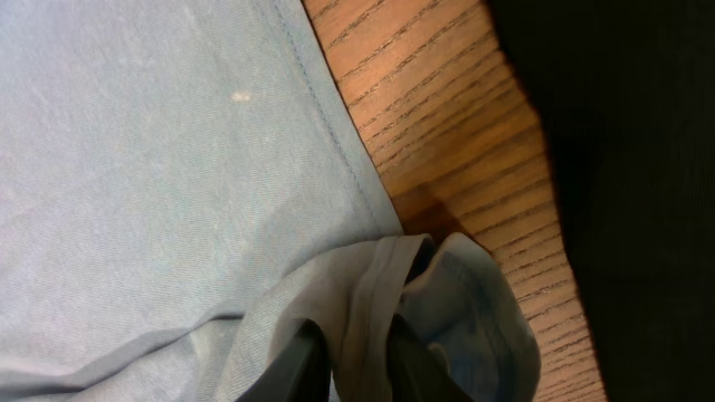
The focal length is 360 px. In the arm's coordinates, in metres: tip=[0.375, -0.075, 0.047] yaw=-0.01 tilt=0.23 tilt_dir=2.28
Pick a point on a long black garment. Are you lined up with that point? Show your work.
Long black garment: at (611, 57)
Going straight down, the gripper lands at: (353, 332)
Gap right in the picture ≈ 0.068 m
Gap up in the picture ≈ 0.072 m
Picture right, in the arm's axes = (cos(yaw), sin(yaw)) = (cos(-0.01), sin(-0.01)) = (1.000, -0.010)
Picture up, in the arm's axes = (-sin(yaw), cos(yaw)) = (0.010, 1.000)
Move = gap right · picture right + gap up · picture up = 0.068 · (1.000, -0.010) + 0.072 · (0.010, 1.000) = (0.069, 0.071) m
Goal = tip + move = (0.375, -0.075) + (0.069, 0.071) = (0.444, -0.004) m
Distance to move = √(0.069² + 0.071²) = 0.099 m
Lined up (within 0.02 m)? 0.099 ≥ 0.02, so no
